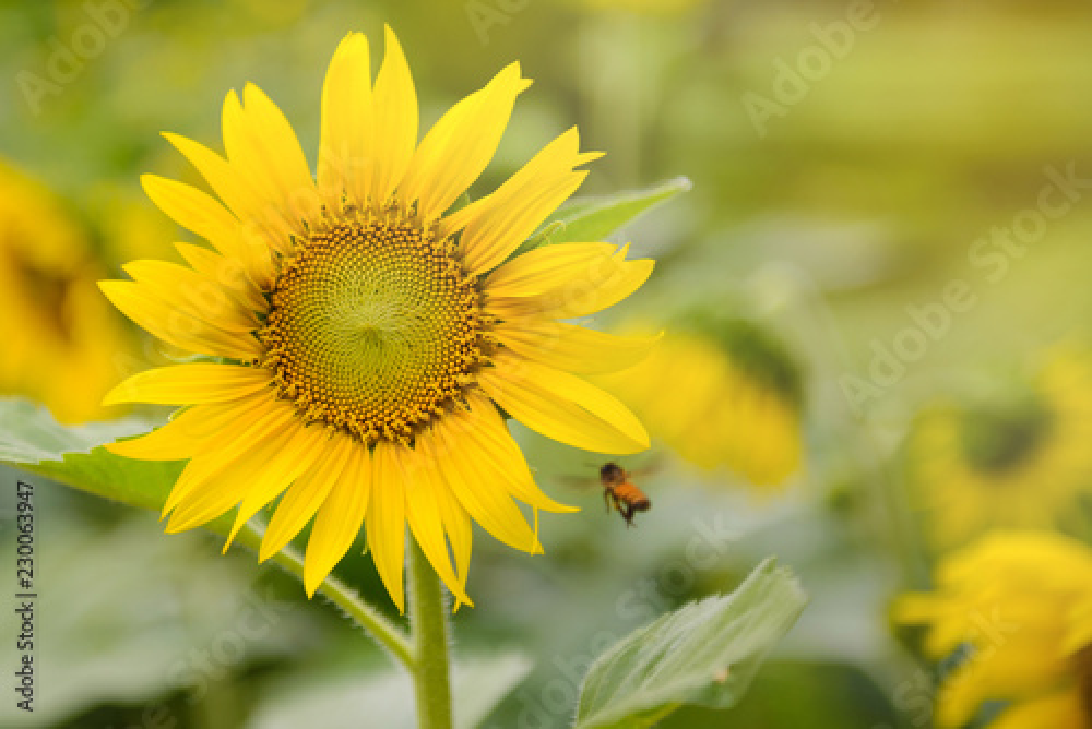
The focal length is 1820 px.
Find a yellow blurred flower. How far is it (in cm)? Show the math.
Location: (721, 400)
Edge pixels: (643, 361), (802, 444)
Size in the image = sqrt((802 - 643)^2 + (444 - 361)^2) = 179 px
Actual size ≈ 7.1 cm
Depth = focal length * actual size / size in the image = 1820 * 7.1 / 179 = 72.2 cm
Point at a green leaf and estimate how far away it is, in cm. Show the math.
Location: (601, 214)
Edge pixels: (516, 252), (689, 182)
Size in the image = sqrt((689 - 516)^2 + (252 - 182)^2) = 187 px
Actual size ≈ 4.4 cm
Depth = focal length * actual size / size in the image = 1820 * 4.4 / 187 = 42.8 cm
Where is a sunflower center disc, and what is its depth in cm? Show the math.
Location: (374, 330)
Edge pixels: (368, 441), (378, 223)
Size in the image = sqrt((378 - 368)^2 + (441 - 223)^2) = 218 px
Actual size ≈ 5.2 cm
Depth = focal length * actual size / size in the image = 1820 * 5.2 / 218 = 43.4 cm
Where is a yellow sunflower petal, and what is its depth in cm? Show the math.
Location: (394, 121)
Edge pixels: (383, 201), (389, 27)
Size in the image = sqrt((389 - 383)^2 + (201 - 27)^2) = 174 px
Actual size ≈ 4.0 cm
Depth = focal length * actual size / size in the image = 1820 * 4.0 / 174 = 41.8 cm
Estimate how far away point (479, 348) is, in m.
0.436
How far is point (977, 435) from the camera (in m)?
0.709
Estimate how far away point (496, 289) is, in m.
0.433
